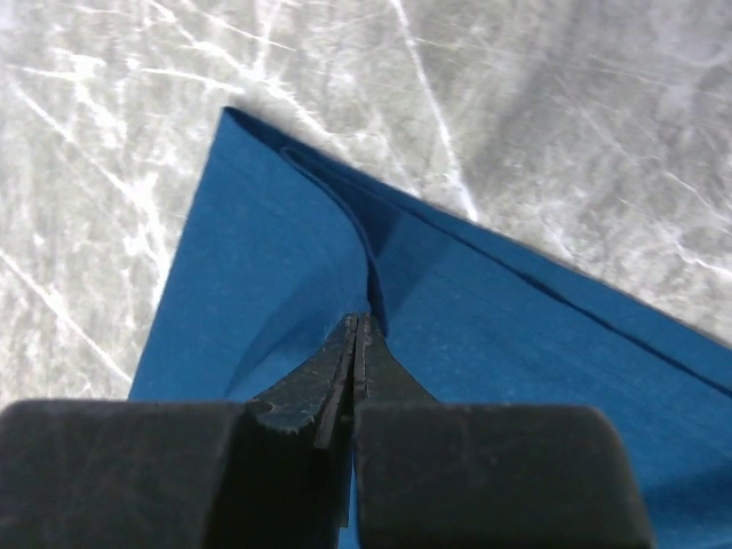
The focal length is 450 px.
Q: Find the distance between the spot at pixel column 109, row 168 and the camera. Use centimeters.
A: 24.9
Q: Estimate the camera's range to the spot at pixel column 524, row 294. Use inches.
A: 8.1
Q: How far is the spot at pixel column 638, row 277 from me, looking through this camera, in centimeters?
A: 19.0
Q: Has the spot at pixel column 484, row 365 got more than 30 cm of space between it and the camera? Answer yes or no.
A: no
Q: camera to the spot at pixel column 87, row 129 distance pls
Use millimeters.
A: 245
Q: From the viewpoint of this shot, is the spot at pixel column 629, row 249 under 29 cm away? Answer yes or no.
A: yes
